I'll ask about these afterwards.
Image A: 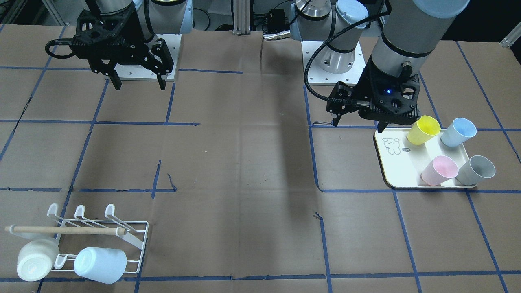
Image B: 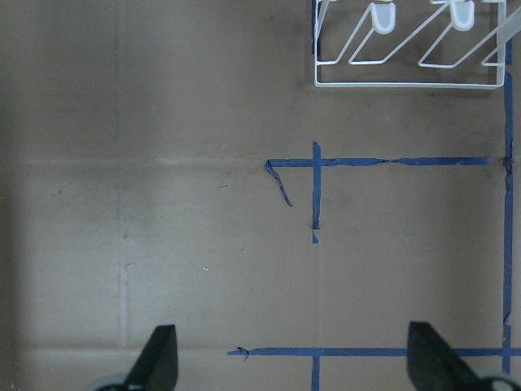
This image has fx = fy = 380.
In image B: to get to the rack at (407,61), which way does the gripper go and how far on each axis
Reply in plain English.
To get to the rack at (407,61): 16.8 cm right, 18.9 cm up and 33.4 cm forward.
